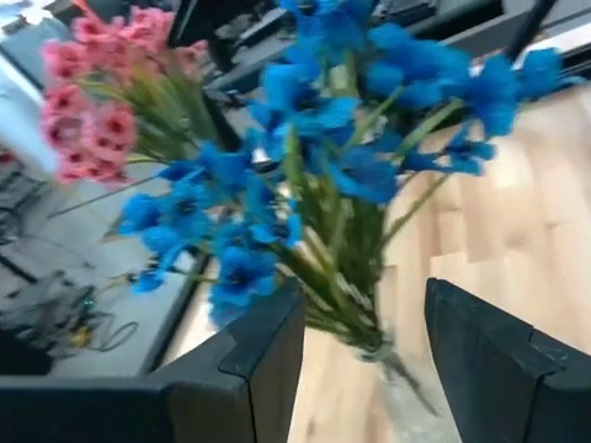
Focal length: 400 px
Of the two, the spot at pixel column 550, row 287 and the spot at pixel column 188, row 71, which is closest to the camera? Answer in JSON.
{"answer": "spot at pixel column 550, row 287"}
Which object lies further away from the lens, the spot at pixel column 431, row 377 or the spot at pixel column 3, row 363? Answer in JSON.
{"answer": "spot at pixel column 3, row 363"}
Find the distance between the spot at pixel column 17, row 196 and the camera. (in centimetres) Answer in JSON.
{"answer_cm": 479.1}
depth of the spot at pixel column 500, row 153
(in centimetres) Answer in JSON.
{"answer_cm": 54.2}
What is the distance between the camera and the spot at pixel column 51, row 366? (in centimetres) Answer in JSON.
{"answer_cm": 254.0}
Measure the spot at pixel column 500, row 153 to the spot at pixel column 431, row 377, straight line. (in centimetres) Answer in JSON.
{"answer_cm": 33.9}
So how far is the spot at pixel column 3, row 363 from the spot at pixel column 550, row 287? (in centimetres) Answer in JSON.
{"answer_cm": 280.2}
